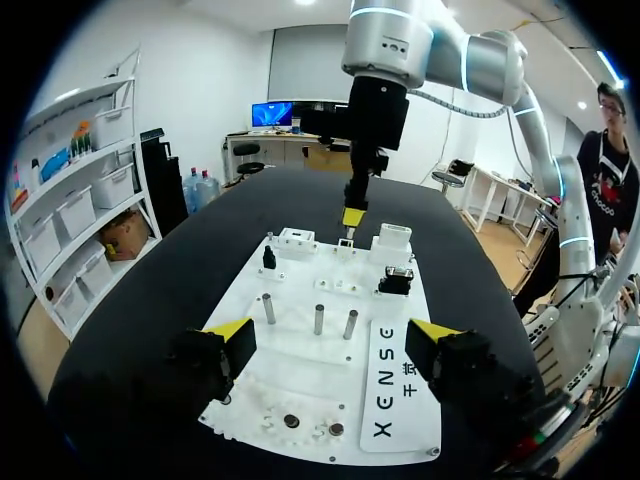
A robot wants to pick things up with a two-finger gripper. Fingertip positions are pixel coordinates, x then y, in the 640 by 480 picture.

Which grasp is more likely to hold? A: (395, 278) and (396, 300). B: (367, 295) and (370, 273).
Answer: A

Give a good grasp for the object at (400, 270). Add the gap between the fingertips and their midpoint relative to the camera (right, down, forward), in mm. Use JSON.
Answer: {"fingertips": [[364, 285], [421, 291]], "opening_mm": 75, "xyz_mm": [80, 55, 250]}

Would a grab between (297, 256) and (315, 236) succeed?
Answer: Yes

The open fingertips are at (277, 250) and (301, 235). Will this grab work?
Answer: Yes

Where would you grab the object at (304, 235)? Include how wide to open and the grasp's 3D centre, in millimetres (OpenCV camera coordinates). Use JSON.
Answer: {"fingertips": [[274, 245], [316, 250]], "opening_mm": 68, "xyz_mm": [-53, 5, 324]}

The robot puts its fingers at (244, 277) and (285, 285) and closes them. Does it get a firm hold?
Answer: No

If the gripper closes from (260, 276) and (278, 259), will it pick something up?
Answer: Yes

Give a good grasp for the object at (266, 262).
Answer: [[252, 264], [290, 269]]

